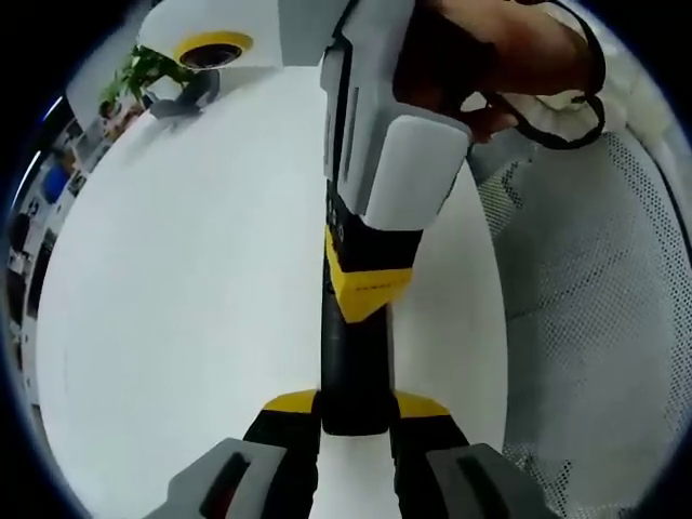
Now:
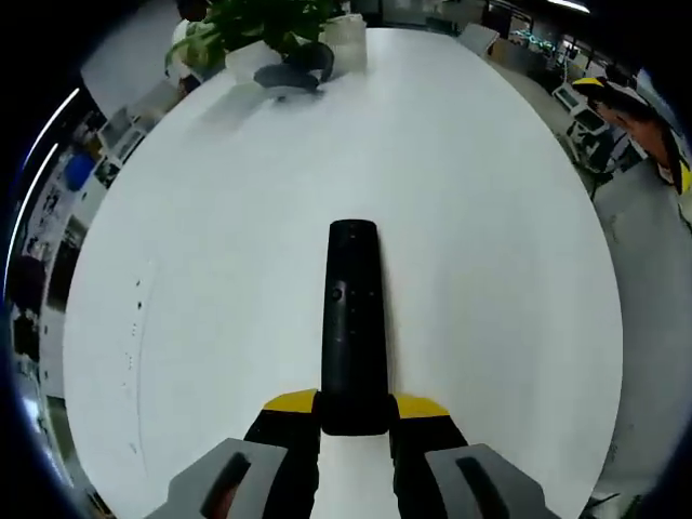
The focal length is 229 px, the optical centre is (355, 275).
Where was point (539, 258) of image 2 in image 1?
[294, 232]
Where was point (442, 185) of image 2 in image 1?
[220, 179]
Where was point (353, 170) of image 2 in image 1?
[171, 183]
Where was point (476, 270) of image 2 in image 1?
[207, 254]
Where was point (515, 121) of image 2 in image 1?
hidden
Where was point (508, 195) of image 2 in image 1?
[288, 168]
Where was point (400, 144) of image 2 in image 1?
[213, 150]
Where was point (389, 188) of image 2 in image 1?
[182, 193]
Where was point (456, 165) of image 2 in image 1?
[246, 155]
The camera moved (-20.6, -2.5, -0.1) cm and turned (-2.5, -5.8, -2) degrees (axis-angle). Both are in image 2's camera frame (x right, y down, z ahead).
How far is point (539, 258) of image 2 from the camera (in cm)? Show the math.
In image 1: (294, 232)
Lens distortion: too large to triangulate
Depth ≈ 17.0 cm
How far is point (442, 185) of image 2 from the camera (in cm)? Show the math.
In image 1: (220, 179)
Lens distortion: too large to triangulate
Depth ≈ 20.5 cm
